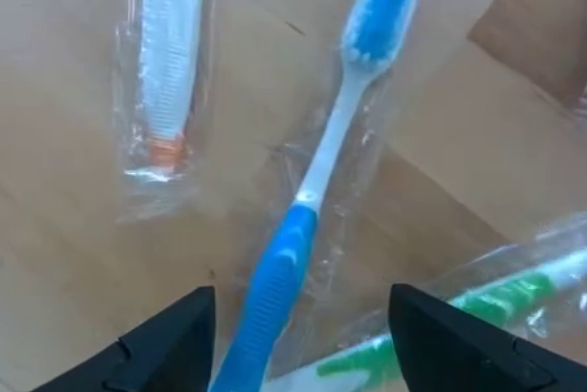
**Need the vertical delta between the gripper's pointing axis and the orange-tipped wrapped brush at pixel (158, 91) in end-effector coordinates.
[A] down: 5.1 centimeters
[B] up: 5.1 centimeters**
[B]

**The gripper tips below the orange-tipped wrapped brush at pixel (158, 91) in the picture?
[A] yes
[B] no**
[A]

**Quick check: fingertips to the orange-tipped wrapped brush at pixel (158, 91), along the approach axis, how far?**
1.7 centimeters

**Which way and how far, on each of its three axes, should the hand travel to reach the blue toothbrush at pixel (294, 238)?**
left: 0.5 centimeters, then up: 1.8 centimeters, then forward: 0.1 centimeters

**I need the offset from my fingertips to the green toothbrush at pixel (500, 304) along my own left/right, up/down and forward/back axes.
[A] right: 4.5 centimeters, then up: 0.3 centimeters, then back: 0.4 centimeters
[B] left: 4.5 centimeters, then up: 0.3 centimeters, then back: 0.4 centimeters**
[A]

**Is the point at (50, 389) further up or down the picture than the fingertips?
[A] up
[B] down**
[B]

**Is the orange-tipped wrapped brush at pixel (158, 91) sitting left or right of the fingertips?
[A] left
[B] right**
[A]

